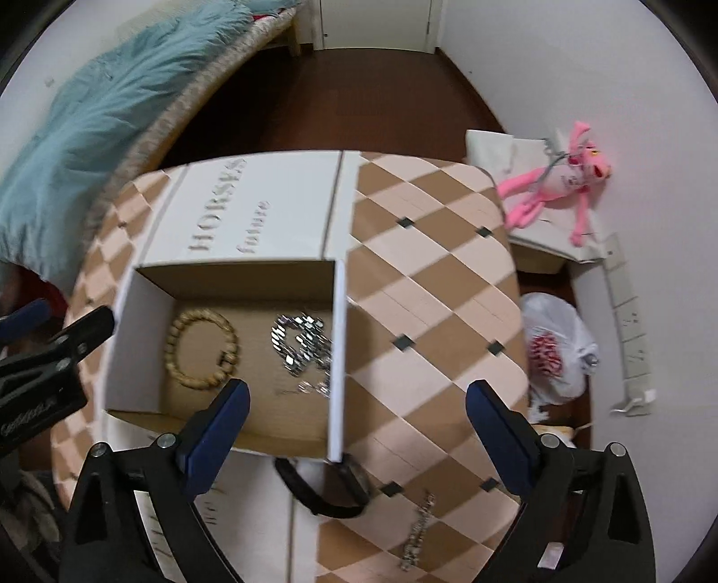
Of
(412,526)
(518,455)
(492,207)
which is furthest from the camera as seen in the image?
(492,207)

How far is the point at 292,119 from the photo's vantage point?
1.03 meters

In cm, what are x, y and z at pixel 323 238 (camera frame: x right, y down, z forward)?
(-3.1, -6.3, 25.8)

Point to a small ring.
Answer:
(224, 357)

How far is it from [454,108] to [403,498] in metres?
1.55

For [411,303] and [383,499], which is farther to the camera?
[411,303]

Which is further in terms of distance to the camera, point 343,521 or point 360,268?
point 360,268

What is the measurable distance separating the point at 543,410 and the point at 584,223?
0.51 meters

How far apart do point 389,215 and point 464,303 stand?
0.11m

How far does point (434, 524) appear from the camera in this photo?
166 mm

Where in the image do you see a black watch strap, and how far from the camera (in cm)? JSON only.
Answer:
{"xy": [338, 511], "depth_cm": 16.1}

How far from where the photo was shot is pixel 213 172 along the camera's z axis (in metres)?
0.30

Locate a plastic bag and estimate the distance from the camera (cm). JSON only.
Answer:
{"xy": [557, 350], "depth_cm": 46.9}

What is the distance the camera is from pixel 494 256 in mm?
251

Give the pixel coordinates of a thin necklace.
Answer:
[310, 386]

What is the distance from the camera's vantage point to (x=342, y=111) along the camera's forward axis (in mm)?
1053

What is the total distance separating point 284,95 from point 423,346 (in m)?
1.55

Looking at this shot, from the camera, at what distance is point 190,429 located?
7.1 centimetres

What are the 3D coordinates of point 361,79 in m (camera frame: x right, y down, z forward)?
(0.029, -1.295, 1.201)

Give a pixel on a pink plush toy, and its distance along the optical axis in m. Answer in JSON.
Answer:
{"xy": [560, 179], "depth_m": 0.509}

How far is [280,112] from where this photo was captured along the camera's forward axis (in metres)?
1.06

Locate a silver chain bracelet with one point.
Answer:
(417, 538)

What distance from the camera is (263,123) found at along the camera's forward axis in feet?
3.38
